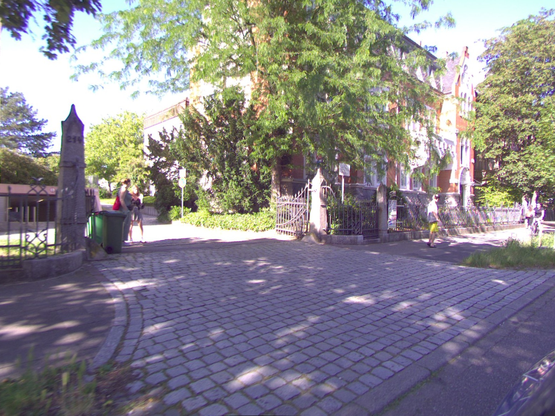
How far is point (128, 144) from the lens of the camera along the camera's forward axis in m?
49.4

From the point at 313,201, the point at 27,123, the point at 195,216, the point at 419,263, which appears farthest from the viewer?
the point at 27,123

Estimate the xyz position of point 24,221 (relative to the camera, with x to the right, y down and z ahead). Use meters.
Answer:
(-3.90, 0.20, 5.08)

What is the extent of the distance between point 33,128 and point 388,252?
44.0m

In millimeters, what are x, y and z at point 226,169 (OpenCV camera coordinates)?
(-2276, -1664, 15115)

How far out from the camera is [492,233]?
59.2ft

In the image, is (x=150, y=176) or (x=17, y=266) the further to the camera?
(x=150, y=176)

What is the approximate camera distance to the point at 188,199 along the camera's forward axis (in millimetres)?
20333

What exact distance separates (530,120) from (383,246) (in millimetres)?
25736

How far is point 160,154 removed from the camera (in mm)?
20044

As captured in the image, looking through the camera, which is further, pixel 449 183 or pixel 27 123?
pixel 27 123

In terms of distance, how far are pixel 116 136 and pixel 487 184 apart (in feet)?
158

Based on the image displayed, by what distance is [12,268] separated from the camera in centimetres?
496

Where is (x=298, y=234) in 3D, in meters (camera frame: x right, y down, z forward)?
(0.71, 0.89, 11.98)

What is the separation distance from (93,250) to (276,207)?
8179 millimetres

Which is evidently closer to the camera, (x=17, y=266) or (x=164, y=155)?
(x=17, y=266)

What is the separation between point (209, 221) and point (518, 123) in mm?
26040

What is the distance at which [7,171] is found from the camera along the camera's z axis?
84.5ft

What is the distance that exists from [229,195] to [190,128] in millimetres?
3313

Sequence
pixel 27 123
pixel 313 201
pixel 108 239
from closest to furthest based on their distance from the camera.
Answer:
pixel 108 239
pixel 313 201
pixel 27 123

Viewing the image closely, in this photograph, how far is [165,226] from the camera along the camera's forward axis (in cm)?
1641

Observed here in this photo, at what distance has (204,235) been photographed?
437 inches

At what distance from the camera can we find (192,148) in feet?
50.9
